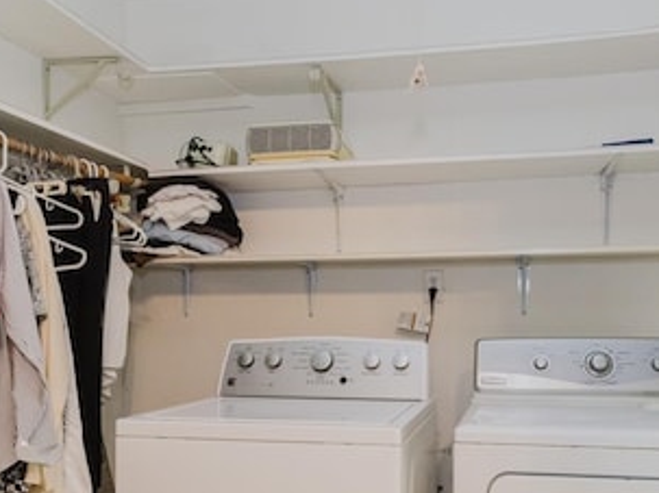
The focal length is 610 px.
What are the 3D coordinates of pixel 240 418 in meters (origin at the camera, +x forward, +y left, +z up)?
(1.48, 0.21, -0.42)

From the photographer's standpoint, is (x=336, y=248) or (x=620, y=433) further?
(x=336, y=248)

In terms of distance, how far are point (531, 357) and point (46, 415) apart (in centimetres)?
127

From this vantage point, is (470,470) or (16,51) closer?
(470,470)

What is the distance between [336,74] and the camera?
7.16ft

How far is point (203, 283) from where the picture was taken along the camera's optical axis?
7.99ft

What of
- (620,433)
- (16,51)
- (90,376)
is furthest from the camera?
(16,51)

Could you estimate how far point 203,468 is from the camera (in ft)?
4.60

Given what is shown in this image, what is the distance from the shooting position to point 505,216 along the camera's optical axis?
6.99 ft

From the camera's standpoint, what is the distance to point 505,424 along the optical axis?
130 cm

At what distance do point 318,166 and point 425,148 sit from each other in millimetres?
439

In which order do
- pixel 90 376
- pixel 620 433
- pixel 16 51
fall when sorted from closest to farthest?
1. pixel 620 433
2. pixel 90 376
3. pixel 16 51

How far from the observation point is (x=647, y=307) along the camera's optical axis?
194 cm

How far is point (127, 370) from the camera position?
2.46 m

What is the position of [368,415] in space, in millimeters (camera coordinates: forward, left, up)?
(1479, -103, -426)

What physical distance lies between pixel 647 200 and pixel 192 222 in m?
1.56

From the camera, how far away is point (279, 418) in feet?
4.84

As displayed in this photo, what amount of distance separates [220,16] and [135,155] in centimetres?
63

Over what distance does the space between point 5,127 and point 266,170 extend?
2.40 feet

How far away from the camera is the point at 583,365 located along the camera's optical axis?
168 centimetres

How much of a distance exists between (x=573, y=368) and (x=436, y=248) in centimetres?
68

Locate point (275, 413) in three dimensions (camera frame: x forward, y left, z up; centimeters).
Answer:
(157, 13, -44)
